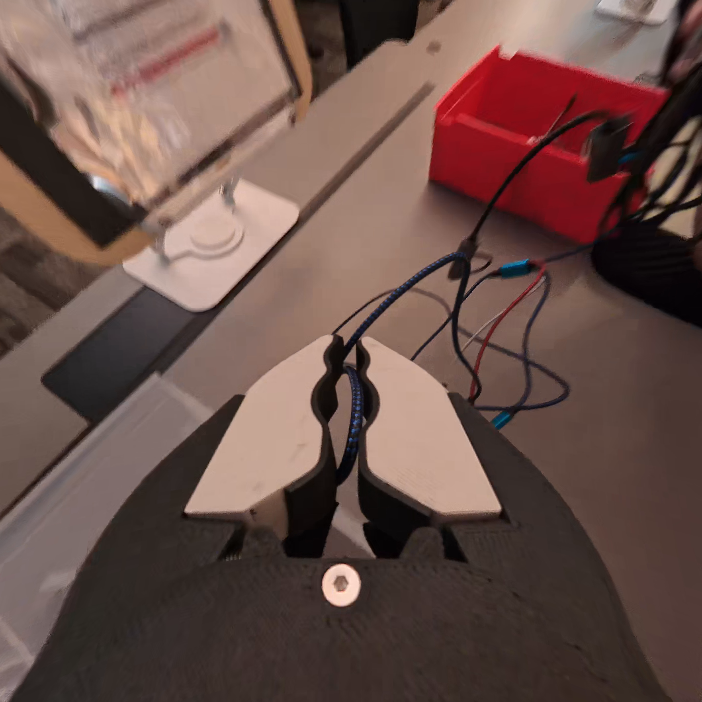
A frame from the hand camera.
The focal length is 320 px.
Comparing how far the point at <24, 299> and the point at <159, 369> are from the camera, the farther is the point at <24, 299>.
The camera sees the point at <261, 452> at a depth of 76 millimeters.
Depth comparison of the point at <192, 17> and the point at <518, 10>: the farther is the point at <518, 10>.
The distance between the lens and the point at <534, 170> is 431 millimeters.
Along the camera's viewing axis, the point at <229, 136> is 333 millimeters out.
